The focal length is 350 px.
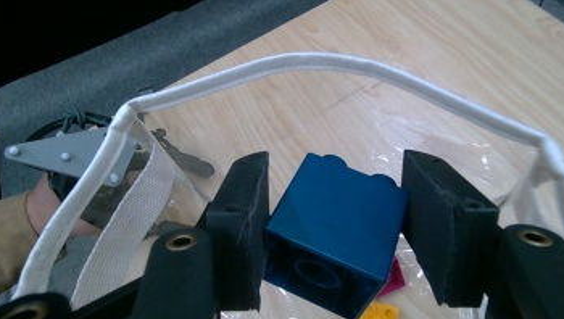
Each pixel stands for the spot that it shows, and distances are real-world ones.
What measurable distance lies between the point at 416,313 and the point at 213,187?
0.771 ft

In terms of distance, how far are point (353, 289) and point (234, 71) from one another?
0.435 ft

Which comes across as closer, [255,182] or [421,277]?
[255,182]

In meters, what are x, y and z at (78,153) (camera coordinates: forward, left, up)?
(0.267, 0.149, 0.004)

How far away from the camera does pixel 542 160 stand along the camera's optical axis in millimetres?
130

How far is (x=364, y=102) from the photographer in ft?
1.318

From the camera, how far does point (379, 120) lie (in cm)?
38.8

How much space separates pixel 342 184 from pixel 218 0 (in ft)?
5.175

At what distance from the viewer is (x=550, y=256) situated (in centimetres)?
6.0

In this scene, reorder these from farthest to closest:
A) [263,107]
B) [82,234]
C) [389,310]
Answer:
1. [263,107]
2. [82,234]
3. [389,310]

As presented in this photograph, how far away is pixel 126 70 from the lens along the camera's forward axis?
1409 mm

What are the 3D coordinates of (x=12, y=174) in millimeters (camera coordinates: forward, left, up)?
(1285, 941, -53)

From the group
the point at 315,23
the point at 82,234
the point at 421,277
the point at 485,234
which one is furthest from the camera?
the point at 315,23

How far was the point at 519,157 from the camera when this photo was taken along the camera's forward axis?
0.340m

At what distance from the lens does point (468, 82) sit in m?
0.388

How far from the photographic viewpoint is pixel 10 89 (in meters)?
1.475

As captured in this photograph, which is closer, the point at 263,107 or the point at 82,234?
the point at 82,234

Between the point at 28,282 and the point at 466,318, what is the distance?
306 millimetres

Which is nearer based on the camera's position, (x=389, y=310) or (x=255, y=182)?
(x=255, y=182)

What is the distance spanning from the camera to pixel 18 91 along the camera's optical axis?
57.66 inches

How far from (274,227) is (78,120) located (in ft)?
0.822

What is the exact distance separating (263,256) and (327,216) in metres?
0.019

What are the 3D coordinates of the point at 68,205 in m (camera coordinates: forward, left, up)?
(0.169, 0.099, -0.021)
